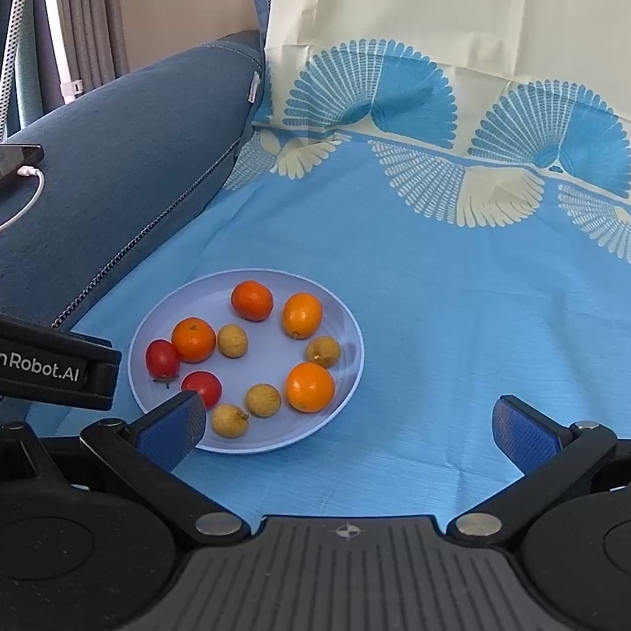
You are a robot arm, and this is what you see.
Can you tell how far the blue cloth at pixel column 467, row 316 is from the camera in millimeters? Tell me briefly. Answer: It's roughly 409 millimeters from the lens.
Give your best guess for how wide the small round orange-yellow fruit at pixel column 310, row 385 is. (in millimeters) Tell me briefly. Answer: The small round orange-yellow fruit at pixel column 310, row 385: about 34 millimeters.
